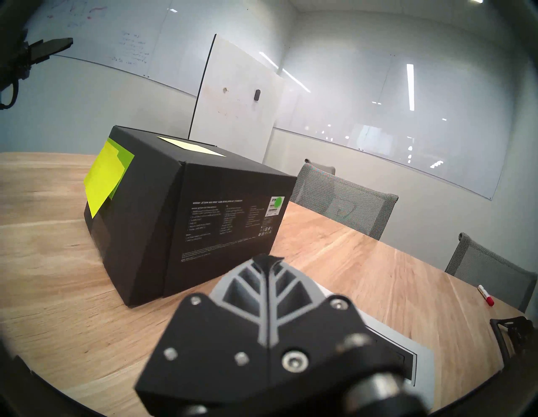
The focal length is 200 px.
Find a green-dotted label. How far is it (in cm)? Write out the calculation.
Position in the image: (276, 202)
Opposite edges: (271, 216), (278, 196)
Span in pixels = √((278 - 271)² + (216 - 196)²) = 21 px
Actual span ≈ 3.3 cm
Distance = focal length · actual span / span in pixels = 200 · 3.3 / 21 = 31.4 cm
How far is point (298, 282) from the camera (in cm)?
8.9
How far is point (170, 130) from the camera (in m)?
2.02
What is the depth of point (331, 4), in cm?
221.8
